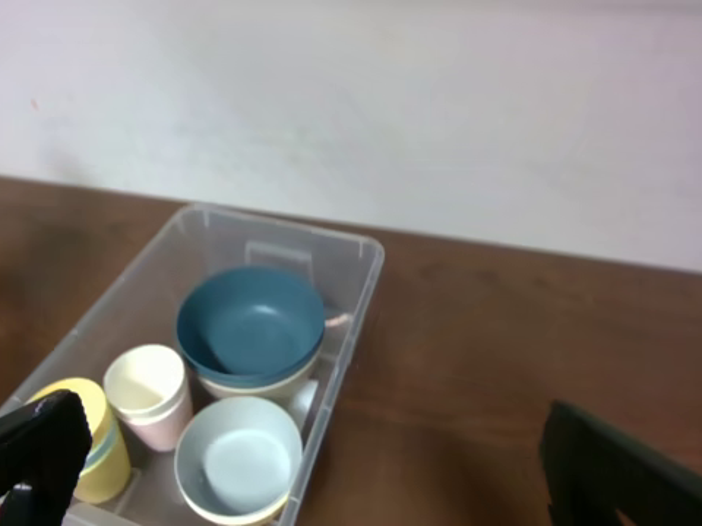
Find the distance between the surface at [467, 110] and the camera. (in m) about 0.656 metres
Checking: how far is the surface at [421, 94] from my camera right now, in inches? about 25.7 inches
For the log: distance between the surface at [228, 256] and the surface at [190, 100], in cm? about 26.8 centimetres
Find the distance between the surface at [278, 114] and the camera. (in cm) about 70.9 centimetres
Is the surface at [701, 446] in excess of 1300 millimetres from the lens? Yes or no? no
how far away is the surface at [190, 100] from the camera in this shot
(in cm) about 71.6 centimetres
